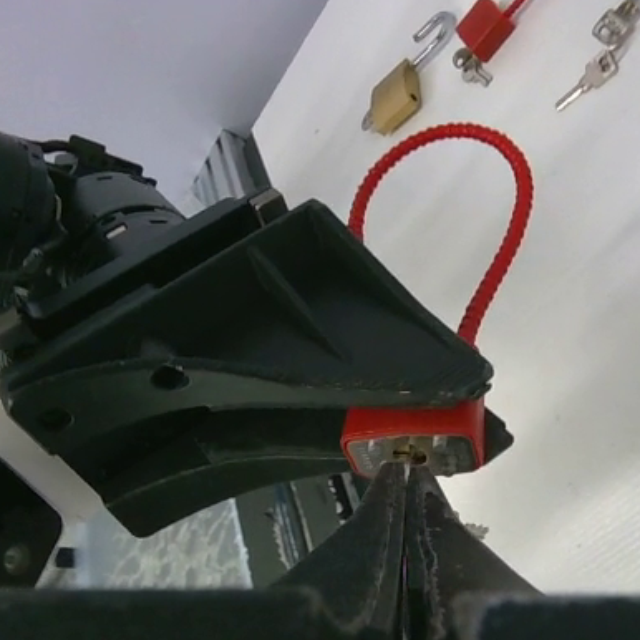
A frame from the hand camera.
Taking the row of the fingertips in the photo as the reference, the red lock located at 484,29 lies above it.
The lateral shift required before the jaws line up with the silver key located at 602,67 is 0.11 m right.
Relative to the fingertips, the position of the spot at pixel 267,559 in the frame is lower.
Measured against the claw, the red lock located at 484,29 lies right.
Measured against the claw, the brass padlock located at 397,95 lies left.
